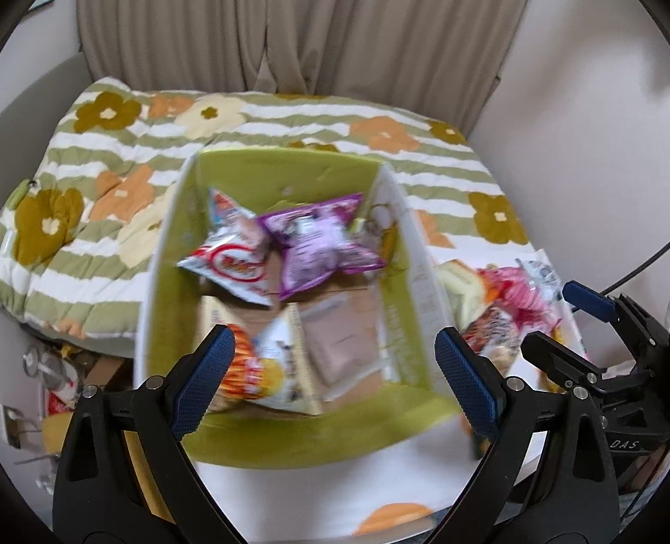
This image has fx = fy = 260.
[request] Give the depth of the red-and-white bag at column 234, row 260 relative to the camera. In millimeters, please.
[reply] 247
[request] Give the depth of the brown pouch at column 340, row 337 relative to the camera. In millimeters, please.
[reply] 266
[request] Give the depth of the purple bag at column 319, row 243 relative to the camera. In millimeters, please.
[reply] 273
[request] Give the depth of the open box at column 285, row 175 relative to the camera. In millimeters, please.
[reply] 302
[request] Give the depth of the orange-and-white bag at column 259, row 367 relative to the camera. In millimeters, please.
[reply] 195
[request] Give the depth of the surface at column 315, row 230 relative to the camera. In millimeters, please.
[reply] 275
